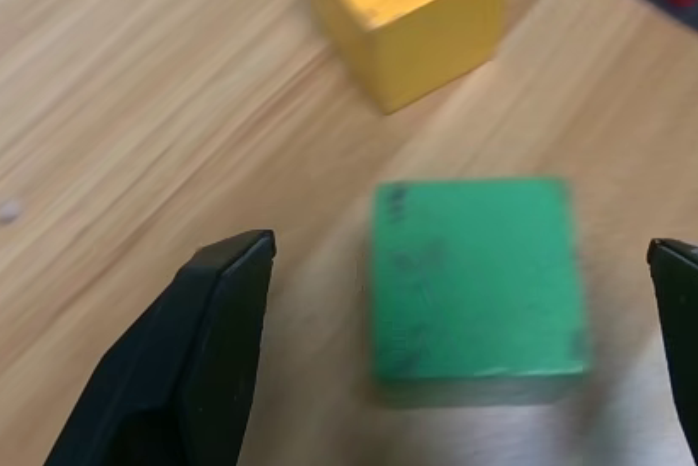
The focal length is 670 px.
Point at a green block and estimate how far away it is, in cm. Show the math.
Position in the image: (474, 276)
Endpoints: (370, 294), (584, 289)
Size in the image = √((584 − 370)² + (294 − 289)²) = 214 px
True size ≈ 3.9 cm
Depth = focal length × true size / size in the image = 670 × 3.9 / 214 = 12.2 cm
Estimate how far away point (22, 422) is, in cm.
15.2
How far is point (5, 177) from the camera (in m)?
0.18
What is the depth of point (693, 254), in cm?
11.1
